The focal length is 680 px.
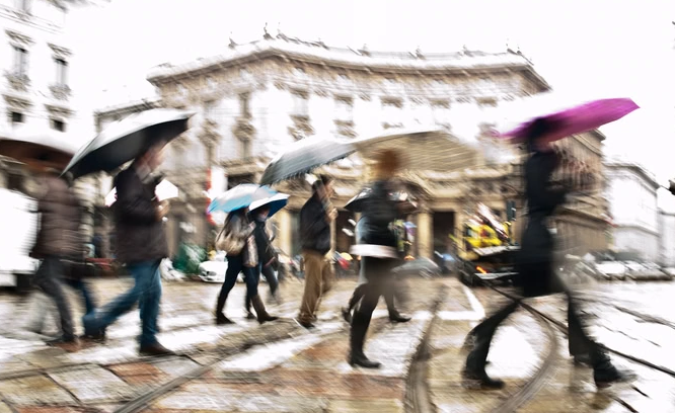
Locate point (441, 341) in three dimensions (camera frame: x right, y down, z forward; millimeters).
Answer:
(988, 1286, 6478)

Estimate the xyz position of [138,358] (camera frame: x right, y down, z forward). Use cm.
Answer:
(-156, 119, 539)

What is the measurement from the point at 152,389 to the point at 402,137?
235 cm

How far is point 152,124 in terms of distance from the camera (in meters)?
5.05

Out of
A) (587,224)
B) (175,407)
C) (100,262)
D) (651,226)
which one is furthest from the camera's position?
(651,226)

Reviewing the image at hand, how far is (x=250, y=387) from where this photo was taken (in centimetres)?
437

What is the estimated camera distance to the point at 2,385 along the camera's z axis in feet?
14.3

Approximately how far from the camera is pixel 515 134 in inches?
170

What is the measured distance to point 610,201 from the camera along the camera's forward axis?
6127cm

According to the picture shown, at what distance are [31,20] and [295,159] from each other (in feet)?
95.4

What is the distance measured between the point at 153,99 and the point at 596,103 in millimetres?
36840

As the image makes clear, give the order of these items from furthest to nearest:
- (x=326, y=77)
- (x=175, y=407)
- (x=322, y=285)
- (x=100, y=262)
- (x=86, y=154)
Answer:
(x=326, y=77) → (x=100, y=262) → (x=322, y=285) → (x=86, y=154) → (x=175, y=407)

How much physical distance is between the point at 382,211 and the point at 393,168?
0.32 m

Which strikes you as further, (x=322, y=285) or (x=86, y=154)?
(x=322, y=285)

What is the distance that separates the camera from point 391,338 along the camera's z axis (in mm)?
6751

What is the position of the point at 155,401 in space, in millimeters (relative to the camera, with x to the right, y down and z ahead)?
(-1043, 1119, 3953)

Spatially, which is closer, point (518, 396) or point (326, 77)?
point (518, 396)

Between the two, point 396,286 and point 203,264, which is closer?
point 396,286

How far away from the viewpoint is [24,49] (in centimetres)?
3053

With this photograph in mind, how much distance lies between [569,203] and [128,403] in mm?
2907

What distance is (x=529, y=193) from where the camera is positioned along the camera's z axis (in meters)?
4.26

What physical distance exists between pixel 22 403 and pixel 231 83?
3384cm

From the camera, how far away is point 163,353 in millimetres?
5495
